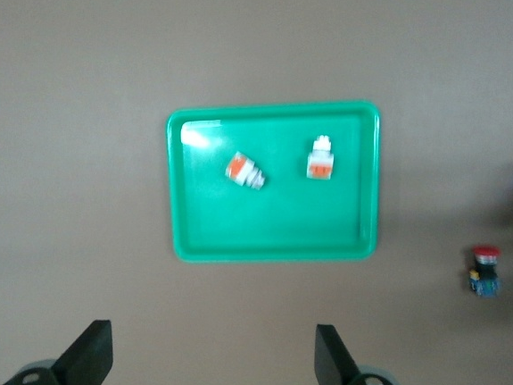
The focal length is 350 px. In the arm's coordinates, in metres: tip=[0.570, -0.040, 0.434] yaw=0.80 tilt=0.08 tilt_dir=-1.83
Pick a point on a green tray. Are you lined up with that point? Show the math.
Green tray: pixel (301, 218)
Where the gripper would land: (246, 217)
Gap right in the picture ≈ 0.093 m
Gap up in the picture ≈ -0.001 m
Picture right, in the arm's axes = (cos(yaw), sin(yaw)) = (cos(0.80), sin(0.80)) = (0.697, 0.717)
Picture up, in the arm's axes = (-sin(yaw), cos(yaw)) = (-0.717, 0.697)
Move = gap right × picture right + gap up × picture up = 0.093 × (0.697, 0.717) + (-0.001) × (-0.717, 0.697) = (0.066, 0.066) m
Target = tip + move = (0.570, -0.040) + (0.066, 0.066) = (0.636, 0.026) m
Distance to move = √(0.066² + 0.066²) = 0.093 m
Lined up (within 0.02 m)? 0.093 ≥ 0.02, so no
